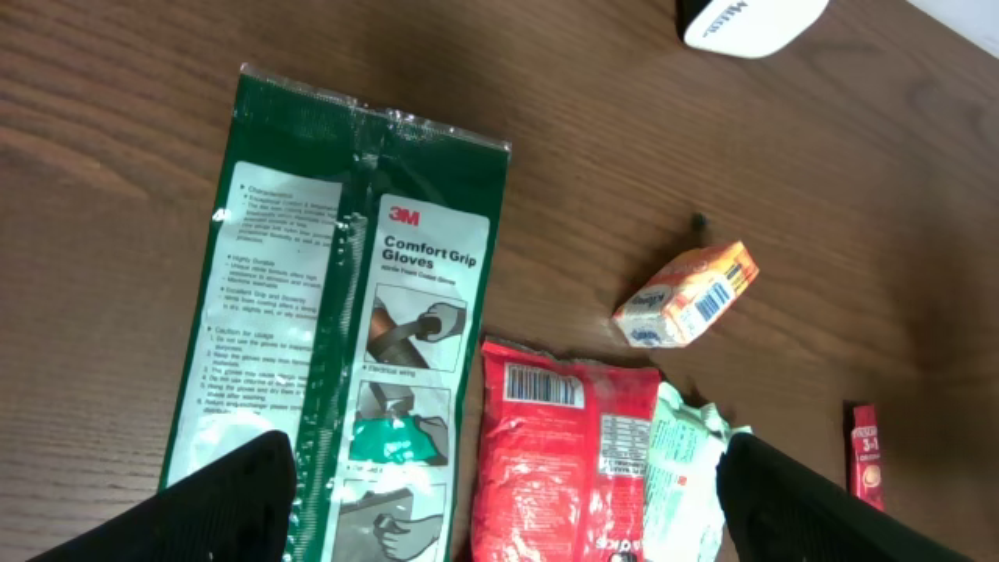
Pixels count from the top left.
If this image were shown on a transparent display and viewed from its back, is the red stick packet seen at (567, 420) to the right or left of the green glove pack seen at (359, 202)?
[a] left
[b] right
-> a
A speaker who always confuses left and right asks for 'the right one' of the green glove pack and the red stick packet seen at (567, 420) in this picture. Which do they actually want, the red stick packet seen at (567, 420) or the green glove pack?
[a] the green glove pack
[b] the red stick packet
-> a
